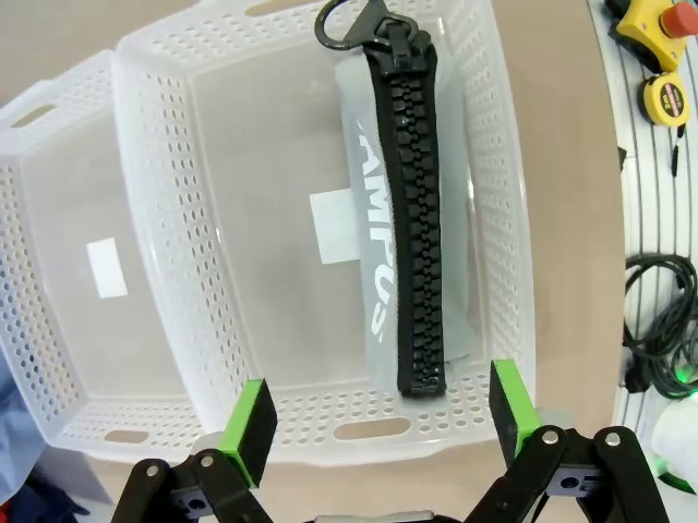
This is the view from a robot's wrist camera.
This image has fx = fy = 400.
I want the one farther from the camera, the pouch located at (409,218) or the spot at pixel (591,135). spot at pixel (591,135)
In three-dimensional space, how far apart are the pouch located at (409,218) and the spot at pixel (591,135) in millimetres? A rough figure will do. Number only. 183
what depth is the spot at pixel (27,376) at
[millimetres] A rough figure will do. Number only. 274
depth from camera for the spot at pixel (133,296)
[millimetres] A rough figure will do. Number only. 304
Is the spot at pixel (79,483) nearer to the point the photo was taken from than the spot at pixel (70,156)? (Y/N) N.
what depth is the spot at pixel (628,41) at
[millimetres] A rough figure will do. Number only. 309
